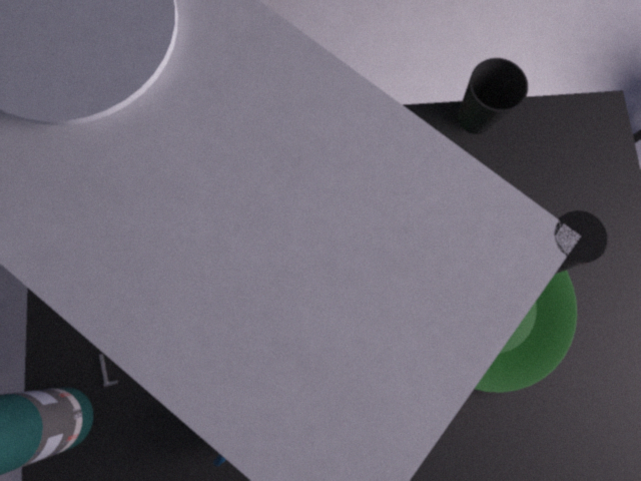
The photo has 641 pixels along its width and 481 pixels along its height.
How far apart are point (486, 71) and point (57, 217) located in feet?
2.484

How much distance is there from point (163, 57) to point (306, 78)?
6.0 cm

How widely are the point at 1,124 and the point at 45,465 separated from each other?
2.328 ft

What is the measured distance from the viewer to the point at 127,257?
0.209 meters

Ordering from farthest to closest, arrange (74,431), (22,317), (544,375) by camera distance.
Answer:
(22,317) > (544,375) > (74,431)

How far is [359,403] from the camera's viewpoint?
0.657 ft

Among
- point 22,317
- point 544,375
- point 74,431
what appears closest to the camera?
point 74,431

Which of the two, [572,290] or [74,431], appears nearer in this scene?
[74,431]

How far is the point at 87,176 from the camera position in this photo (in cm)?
21.6

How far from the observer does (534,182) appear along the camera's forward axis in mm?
882

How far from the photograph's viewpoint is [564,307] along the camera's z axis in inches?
32.39

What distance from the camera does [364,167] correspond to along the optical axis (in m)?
0.220

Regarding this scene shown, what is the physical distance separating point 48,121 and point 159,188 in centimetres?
5.2

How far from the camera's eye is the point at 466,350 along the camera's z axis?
0.205 m

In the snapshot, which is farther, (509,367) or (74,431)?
(509,367)

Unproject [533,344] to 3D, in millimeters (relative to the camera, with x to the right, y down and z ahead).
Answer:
(322, 157, 817)

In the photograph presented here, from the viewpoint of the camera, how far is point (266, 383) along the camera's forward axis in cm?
20.1

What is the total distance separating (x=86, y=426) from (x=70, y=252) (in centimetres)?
65.3

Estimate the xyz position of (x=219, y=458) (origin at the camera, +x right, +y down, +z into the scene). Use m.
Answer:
(-0.128, 0.278, 0.688)

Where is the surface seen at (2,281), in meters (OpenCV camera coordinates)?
(-0.948, 0.121, 1.608)

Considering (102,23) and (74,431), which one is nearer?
(102,23)

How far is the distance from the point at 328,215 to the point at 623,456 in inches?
31.45

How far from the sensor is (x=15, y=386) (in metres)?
1.545
